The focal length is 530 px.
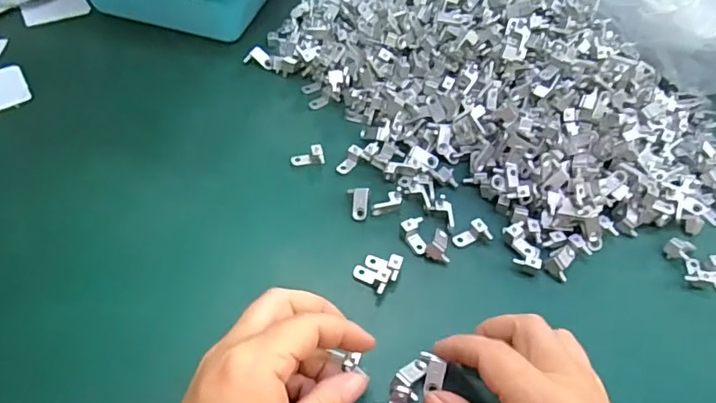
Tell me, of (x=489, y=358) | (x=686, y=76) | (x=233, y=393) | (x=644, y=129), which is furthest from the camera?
(x=686, y=76)

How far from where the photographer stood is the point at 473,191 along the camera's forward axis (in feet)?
1.27

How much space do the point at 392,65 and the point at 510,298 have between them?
0.21 metres

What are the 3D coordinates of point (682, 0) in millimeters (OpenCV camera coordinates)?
(267, -166, 435)

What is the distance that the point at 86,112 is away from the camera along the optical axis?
0.41 metres

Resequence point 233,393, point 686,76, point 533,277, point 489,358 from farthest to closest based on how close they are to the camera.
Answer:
point 686,76, point 533,277, point 489,358, point 233,393

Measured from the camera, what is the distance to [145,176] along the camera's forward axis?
1.246 ft

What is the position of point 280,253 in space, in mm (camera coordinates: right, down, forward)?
(-51, 34, 347)

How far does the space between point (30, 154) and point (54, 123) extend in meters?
0.03

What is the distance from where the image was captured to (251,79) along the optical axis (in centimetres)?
45.3

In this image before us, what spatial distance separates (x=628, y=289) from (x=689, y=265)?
51mm

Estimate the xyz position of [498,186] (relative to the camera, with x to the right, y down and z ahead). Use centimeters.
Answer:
(10.0, -1.1, 37.7)

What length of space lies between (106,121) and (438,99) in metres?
0.26

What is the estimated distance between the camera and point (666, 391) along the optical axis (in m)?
0.31

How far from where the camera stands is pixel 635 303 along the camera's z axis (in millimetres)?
344

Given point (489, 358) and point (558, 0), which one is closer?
point (489, 358)

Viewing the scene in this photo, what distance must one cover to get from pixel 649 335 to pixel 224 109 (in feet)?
1.14

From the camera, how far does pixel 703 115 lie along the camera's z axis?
0.45 meters

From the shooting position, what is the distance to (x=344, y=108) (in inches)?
16.99

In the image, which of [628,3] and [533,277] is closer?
[533,277]

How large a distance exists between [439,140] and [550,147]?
80 mm

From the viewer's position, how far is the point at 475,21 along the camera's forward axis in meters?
0.43

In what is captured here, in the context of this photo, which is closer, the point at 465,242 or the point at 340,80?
the point at 465,242
